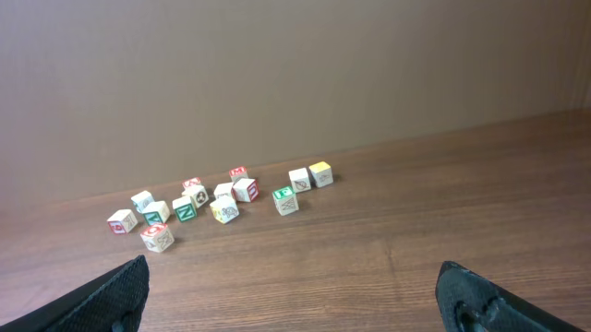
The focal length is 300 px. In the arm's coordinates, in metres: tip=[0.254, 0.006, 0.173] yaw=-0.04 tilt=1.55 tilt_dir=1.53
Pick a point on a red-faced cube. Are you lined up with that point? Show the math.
Red-faced cube: at (245, 187)
Where the gripper would land if it went straight down: below the picture
Gap right in the picture ≈ -0.116 m
Gap up in the picture ≈ 0.370 m
Picture right, in the arm's axes = (cos(yaw), sin(yaw)) = (cos(-0.04), sin(-0.04)) = (0.999, -0.040)
Picture up, in the arm's axes = (-sin(yaw), cos(yaw)) = (0.040, 0.999)
Move = gap right × picture right + gap up × picture up = -0.116 × (0.999, -0.040) + 0.370 × (0.040, 0.999) = (-0.101, 0.374) m
New position = tip + move = (0.254, 0.006) + (-0.101, 0.374) = (0.153, 0.380) m
Distance to move = √((-0.101)² + 0.374²) = 0.387 m
Lined up (within 0.02 m)? 0.387 ≥ 0.02, so no
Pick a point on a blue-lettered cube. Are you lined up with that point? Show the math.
Blue-lettered cube: at (183, 207)
Where the gripper would land if it went straight down: below the picture
Gap right in the picture ≈ -0.223 m
Gap up in the picture ≈ 0.352 m
Picture right, in the arm's axes = (cos(yaw), sin(yaw)) = (cos(-0.04), sin(-0.04)) = (0.999, -0.040)
Picture up, in the arm's axes = (-sin(yaw), cos(yaw)) = (0.040, 0.999)
Move = gap right × picture right + gap up × picture up = -0.223 × (0.999, -0.040) + 0.352 × (0.040, 0.999) = (-0.209, 0.361) m
New position = tip + move = (0.254, 0.006) + (-0.209, 0.361) = (0.045, 0.367) m
Distance to move = √((-0.209)² + 0.361²) = 0.417 m
Lined up (within 0.02 m)? 0.417 ≥ 0.02, so no
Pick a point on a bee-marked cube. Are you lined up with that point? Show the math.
Bee-marked cube: at (157, 235)
Where the gripper would land if it went straight down: below the picture
Gap right in the picture ≈ -0.234 m
Gap up in the picture ≈ 0.275 m
Picture right, in the arm's axes = (cos(yaw), sin(yaw)) = (cos(-0.04), sin(-0.04)) = (0.999, -0.040)
Picture up, in the arm's axes = (-sin(yaw), cos(yaw)) = (0.040, 0.999)
Move = gap right × picture right + gap up × picture up = -0.234 × (0.999, -0.040) + 0.275 × (0.040, 0.999) = (-0.223, 0.284) m
New position = tip + move = (0.254, 0.006) + (-0.223, 0.284) = (0.031, 0.290) m
Distance to move = √((-0.223)² + 0.284²) = 0.361 m
Lined up (within 0.02 m)? 0.361 ≥ 0.02, so no
